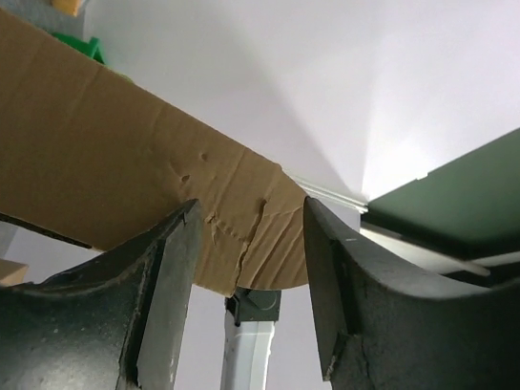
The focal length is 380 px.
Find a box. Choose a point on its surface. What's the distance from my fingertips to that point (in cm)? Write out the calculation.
Where the fingertips would meet: at (245, 210), depth ≈ 14.9 cm
Box: at (61, 150), depth ≈ 13.3 cm
Forward = object depth - fingertip depth = 13.3 - 14.9 = -1.6 cm
Right of the fingertips ≈ -6.5 cm
Down from the fingertips ≈ -2.3 cm
Straight-line distance = √(forward² + right² + down²) = √((-1.6)² + (-6.5)² + (-2.3)²) = 7.1 cm
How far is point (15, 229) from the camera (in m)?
0.75
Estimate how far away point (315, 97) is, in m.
0.85
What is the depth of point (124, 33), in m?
0.76
